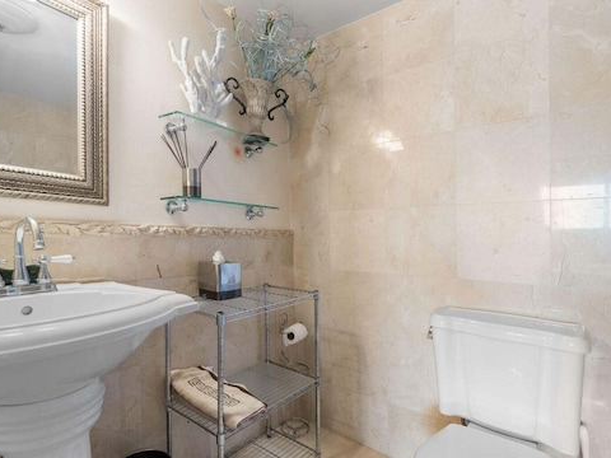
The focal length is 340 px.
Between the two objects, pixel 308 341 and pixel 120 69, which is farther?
pixel 308 341

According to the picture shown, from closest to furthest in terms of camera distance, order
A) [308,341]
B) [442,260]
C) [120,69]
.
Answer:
[120,69] < [442,260] < [308,341]

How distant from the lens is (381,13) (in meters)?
1.57

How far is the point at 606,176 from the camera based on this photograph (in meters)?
1.14

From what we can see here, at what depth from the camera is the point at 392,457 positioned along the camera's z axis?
155 centimetres

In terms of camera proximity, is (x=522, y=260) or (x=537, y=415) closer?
(x=537, y=415)

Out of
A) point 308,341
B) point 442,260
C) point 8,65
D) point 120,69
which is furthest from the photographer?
point 308,341

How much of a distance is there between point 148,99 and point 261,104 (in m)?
0.48

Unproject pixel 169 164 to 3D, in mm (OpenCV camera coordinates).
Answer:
(-525, -247, 1282)

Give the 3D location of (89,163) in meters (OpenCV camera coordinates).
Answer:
(-0.69, -0.21, 1.05)

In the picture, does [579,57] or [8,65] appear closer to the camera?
[8,65]

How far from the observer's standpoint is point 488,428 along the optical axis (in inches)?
45.9

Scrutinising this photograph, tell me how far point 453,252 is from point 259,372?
3.25 feet

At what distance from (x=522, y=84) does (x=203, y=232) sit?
51.7 inches

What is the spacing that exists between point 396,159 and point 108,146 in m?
1.14

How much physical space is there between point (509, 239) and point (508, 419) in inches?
23.6

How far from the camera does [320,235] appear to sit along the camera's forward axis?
5.79 ft

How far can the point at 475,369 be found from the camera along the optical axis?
1165mm

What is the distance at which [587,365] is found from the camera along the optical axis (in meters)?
1.18

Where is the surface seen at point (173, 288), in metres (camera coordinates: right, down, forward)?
(-0.50, 0.22, 1.27)

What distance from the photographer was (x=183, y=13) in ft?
4.40

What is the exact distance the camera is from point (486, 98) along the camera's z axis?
1333 millimetres

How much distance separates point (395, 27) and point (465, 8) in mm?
280
